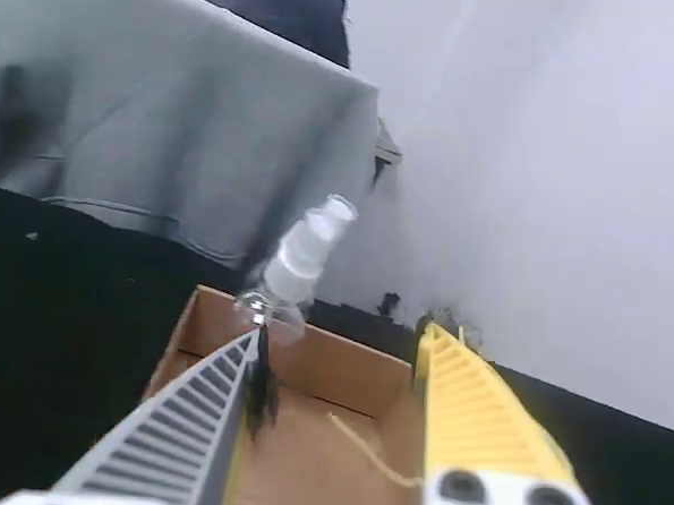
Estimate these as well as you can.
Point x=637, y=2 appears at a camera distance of 1002 millimeters.
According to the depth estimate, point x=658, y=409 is 818 millimeters from the camera.
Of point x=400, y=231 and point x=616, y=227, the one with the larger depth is point x=400, y=231.
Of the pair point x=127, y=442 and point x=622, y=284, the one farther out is point x=622, y=284.
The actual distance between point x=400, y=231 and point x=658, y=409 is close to 892 millimeters.
